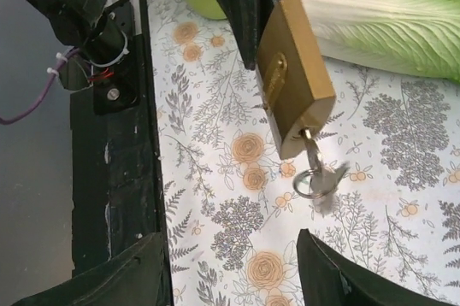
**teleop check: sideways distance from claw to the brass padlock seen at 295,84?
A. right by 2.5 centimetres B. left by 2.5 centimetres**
A. right by 2.5 centimetres

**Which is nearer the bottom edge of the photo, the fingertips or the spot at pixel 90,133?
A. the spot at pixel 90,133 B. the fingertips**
B. the fingertips

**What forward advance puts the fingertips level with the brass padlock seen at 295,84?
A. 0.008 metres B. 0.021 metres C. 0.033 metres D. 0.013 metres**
C. 0.033 metres

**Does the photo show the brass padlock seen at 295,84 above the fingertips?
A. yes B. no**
A. yes

